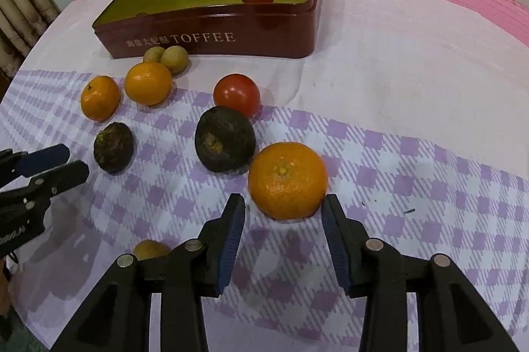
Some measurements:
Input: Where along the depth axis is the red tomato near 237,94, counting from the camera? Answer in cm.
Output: 14.2
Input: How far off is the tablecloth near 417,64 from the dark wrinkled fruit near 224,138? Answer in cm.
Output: 16.8
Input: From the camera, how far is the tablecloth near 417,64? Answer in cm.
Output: 17.4
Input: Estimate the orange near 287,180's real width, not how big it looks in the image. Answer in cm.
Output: 4.2
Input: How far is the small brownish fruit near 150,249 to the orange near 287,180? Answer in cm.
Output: 9.1
